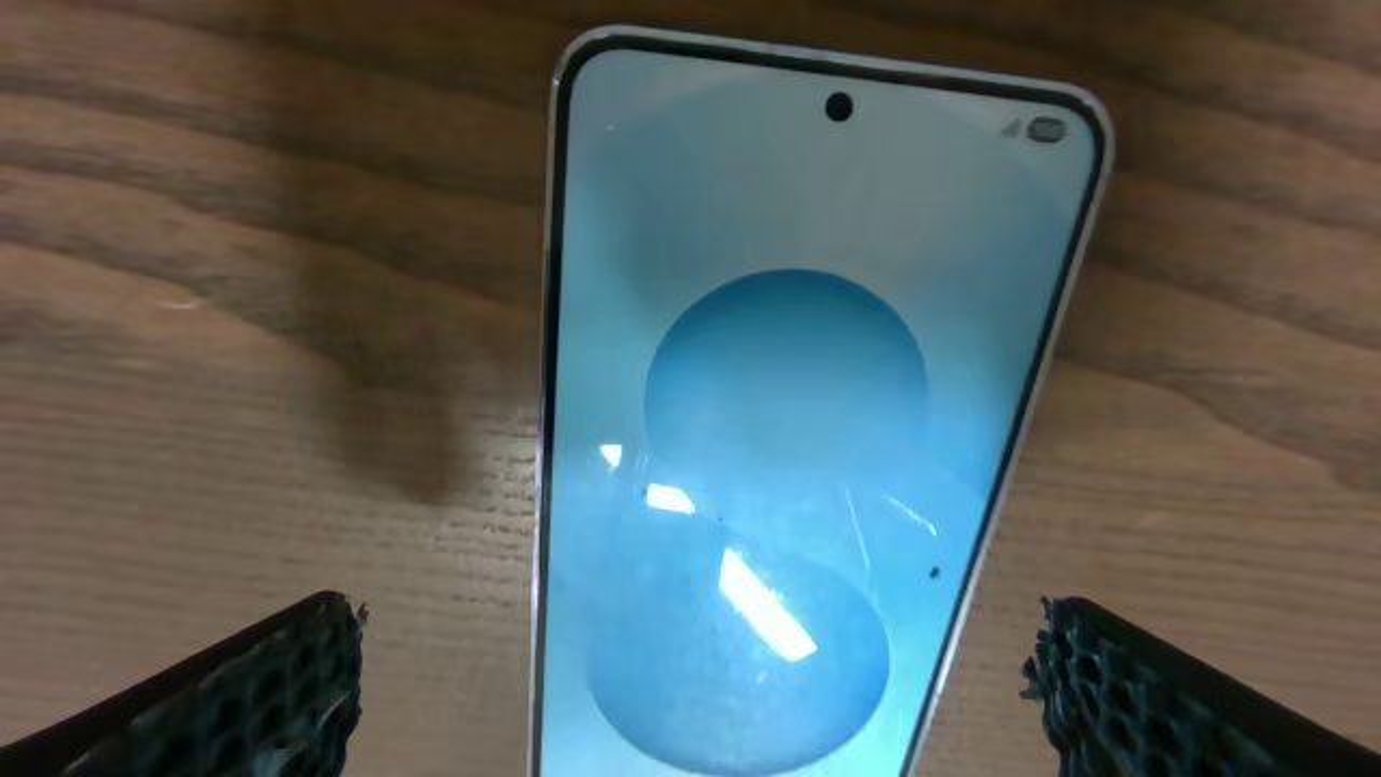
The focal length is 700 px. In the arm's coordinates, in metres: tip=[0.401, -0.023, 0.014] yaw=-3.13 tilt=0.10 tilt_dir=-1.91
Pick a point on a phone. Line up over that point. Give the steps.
Phone: pixel (823, 206)
Going straight down, the gripper lands at: (686, 568)
Gap right in the picture ≈ 0.018 m
Gap up in the picture ≈ 0.056 m
Picture right, in the arm's axes = (cos(yaw), sin(yaw)) = (cos(-3.13), sin(-3.13)) = (-1.000, -0.012)
Picture up, in the arm's axes = (-sin(yaw), cos(yaw)) = (0.012, -1.000)
Move = gap right · picture right + gap up · picture up = 0.018 · (-1.000, -0.012) + 0.056 · (0.012, -1.000) = (-0.017, -0.056) m
New position = tip + move = (0.401, -0.023) + (-0.017, -0.056) = (0.384, -0.079) m
Distance to move = √((-0.017)² + (-0.056)²) = 0.059 m
Lined up before the move (within 0.02 m)? 0.059 ≥ 0.02, so no
